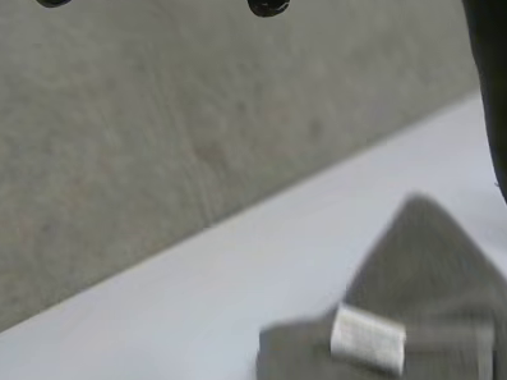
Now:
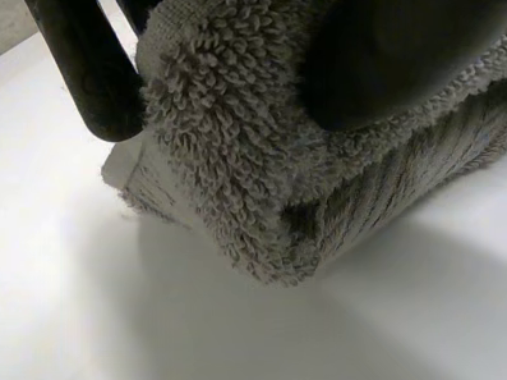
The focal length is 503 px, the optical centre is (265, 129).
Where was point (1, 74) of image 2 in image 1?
[109, 311]
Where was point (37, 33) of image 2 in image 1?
[143, 263]
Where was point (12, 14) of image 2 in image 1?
[126, 244]
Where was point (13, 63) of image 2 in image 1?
[120, 298]
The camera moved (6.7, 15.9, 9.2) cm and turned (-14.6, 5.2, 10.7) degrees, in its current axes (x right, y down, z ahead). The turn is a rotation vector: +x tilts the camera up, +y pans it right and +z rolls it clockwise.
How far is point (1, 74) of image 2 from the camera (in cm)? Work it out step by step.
Match in image 1: (109, 311)
Lens distortion: small
With the camera's turn undone = (109, 311) rotated by (14.6, -5.2, -10.7) degrees = (93, 208)
Shift in y = 208 - 74 = 134 px
Pixels from centre = 208 - 129 = 79 px
Depth = (focal length × move down - pixels from centre × move ahead) / shift = (503 × 15.9 - 79 × 9.2) / 134 = (7997.7 - 726.8) / 134 = 7270.9 / 134 = 54.3 cm
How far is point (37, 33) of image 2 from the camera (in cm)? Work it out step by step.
Match in image 1: (143, 263)
Lens distortion: small
With the camera's turn undone = (143, 263) rotated by (14.6, -5.2, -10.7) degrees = (114, 158)
Shift in y = 158 - 33 = 125 px
Pixels from centre = 158 - 129 = 29 px
Depth = (focal length × move down - pixels from centre × move ahead) / shift = (503 × 15.9 - 29 × 9.2) / 125 = (7997.7 - 266.8) / 125 = 7730.9 / 125 = 61.8 cm
